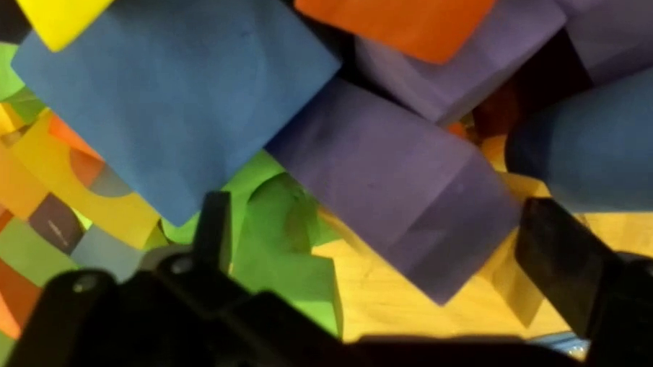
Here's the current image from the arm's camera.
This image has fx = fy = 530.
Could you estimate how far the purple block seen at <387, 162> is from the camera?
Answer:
5.9 inches
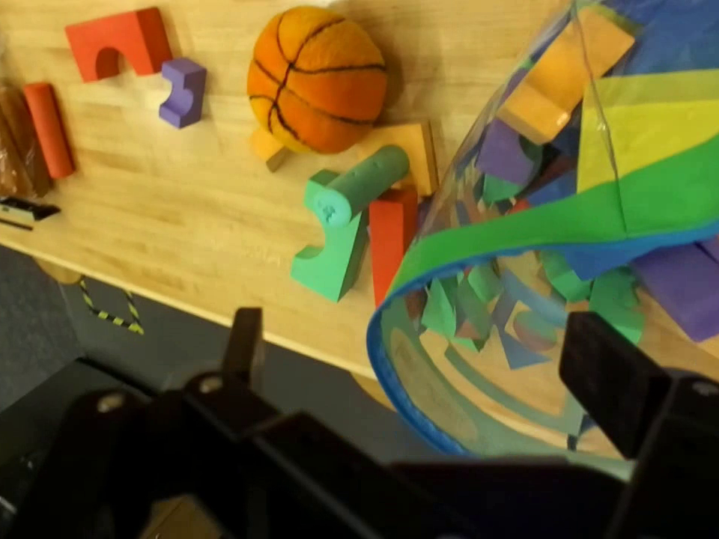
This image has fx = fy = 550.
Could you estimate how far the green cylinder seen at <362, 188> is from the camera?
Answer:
19.1 inches
